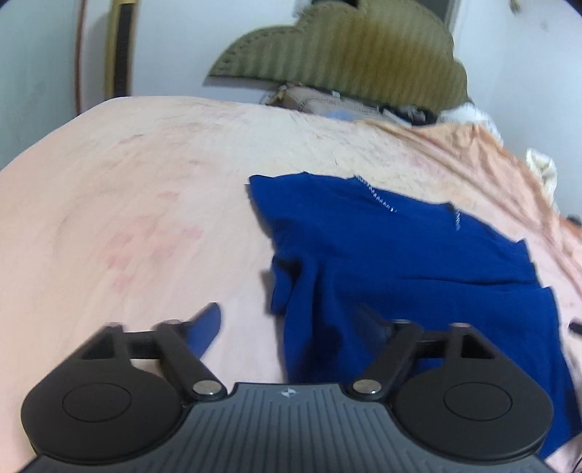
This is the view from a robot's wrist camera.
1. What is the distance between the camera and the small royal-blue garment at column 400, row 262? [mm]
254 mm
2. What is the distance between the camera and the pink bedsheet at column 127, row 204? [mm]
238 mm
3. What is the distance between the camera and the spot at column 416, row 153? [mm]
606 mm
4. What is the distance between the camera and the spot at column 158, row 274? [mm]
188 mm
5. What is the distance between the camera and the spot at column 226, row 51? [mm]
1006 mm
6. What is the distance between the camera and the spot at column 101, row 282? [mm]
167 mm
